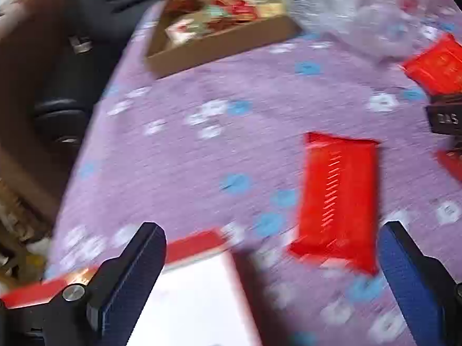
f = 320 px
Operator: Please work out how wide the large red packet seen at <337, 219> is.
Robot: ~52 mm
